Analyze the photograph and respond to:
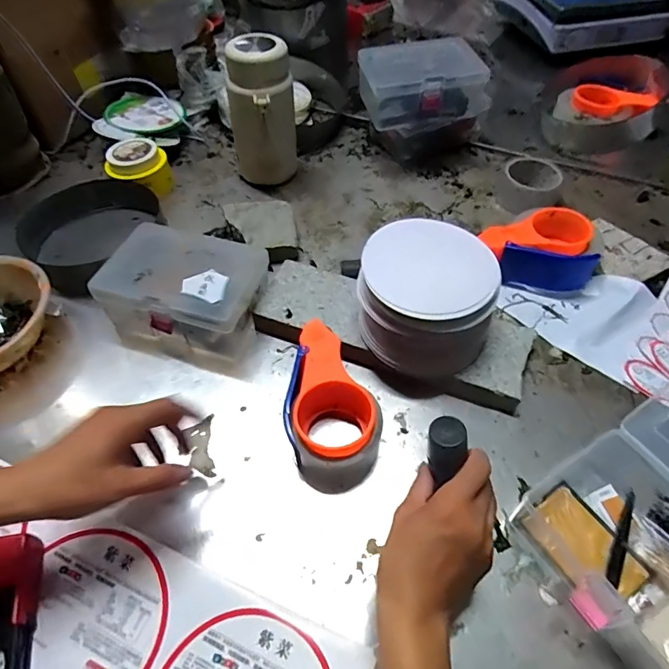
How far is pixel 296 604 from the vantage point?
409mm

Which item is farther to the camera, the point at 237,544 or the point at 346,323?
the point at 346,323

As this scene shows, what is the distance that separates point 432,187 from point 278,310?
36.9 cm

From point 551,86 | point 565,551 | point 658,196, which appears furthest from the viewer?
point 551,86

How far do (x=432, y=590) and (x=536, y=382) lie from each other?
11.57 inches

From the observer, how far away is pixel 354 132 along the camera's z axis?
0.876m

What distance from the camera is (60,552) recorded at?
42.8 cm

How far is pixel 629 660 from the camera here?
379 millimetres

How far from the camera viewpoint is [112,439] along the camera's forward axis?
14.06 inches

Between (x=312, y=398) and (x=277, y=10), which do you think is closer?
(x=312, y=398)

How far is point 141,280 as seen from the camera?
539mm

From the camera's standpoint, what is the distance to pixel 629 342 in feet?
1.869

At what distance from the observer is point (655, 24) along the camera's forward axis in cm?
100.9

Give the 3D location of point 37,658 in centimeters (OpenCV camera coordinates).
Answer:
(-23.9, 26.0, 38.0)

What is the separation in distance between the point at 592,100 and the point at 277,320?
0.710 metres

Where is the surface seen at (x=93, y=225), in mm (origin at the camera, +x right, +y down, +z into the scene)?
(-375, -169, 721)

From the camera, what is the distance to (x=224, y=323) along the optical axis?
20.37 inches

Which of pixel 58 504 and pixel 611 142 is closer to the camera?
pixel 58 504

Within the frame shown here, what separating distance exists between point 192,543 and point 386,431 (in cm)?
22.1

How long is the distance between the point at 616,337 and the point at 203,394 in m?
0.501

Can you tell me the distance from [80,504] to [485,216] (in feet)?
2.130

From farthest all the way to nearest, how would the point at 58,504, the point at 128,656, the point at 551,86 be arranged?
the point at 551,86
the point at 128,656
the point at 58,504

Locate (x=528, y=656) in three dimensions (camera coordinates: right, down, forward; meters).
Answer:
(0.160, 0.265, 0.393)
